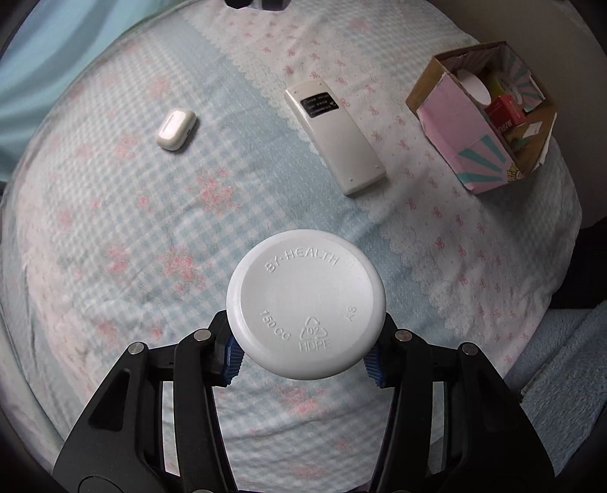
1. Checking: how far is the point at (298, 315) from my camera right now? Answer in a sentence.
The point at (298, 315) sits 2.8 inches from the camera.
2. Checking: how far is the point at (196, 315) from my camera right now? Answer in a sentence.
The point at (196, 315) sits 9.0 inches from the camera.
3. Checking: how far is the point at (123, 262) from my camera right now? Answer in a sentence.
The point at (123, 262) sits 9.0 inches from the camera.
4. Checking: how far is the point at (269, 262) from my camera right now? Answer in a sentence.
The point at (269, 262) sits 3.1 inches from the camera.
5. Checking: how far is the point at (275, 99) from my camera right now? Answer in a sentence.
The point at (275, 99) sits 10.5 inches from the camera.
